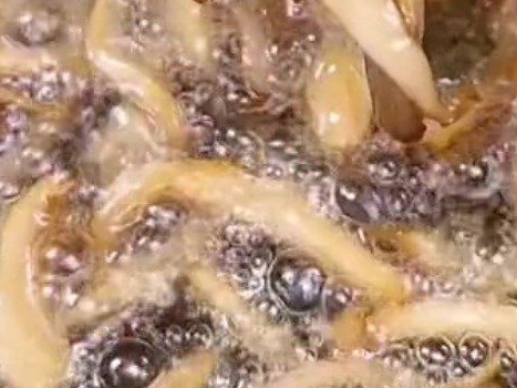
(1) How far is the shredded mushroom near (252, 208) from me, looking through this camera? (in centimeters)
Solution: 36.9 cm
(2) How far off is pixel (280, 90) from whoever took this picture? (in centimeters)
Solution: 38.7 cm
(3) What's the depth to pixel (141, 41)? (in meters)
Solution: 0.390 m
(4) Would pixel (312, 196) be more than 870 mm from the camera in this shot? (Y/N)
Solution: N
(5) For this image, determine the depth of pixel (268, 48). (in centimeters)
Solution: 38.9 cm
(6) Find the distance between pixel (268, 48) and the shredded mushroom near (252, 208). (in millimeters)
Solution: 32 mm
